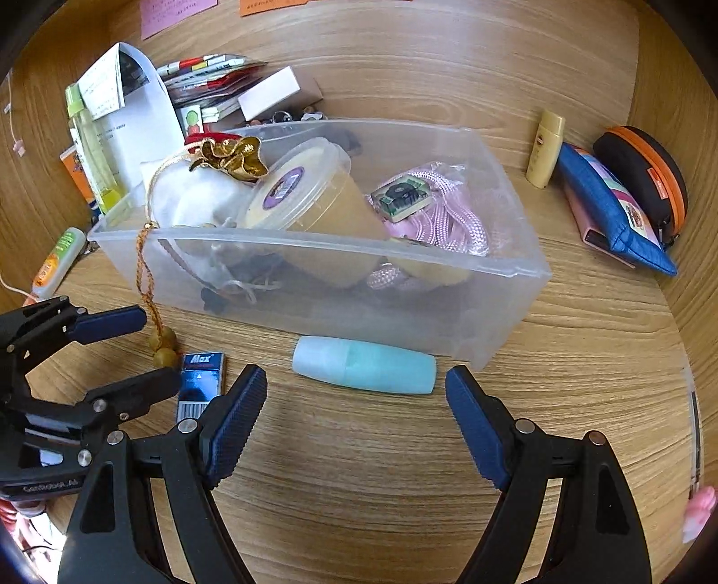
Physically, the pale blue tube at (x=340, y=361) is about 0.071 m in length.
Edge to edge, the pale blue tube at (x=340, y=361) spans 0.023 m.
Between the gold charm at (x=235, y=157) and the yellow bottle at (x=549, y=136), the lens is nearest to the gold charm.
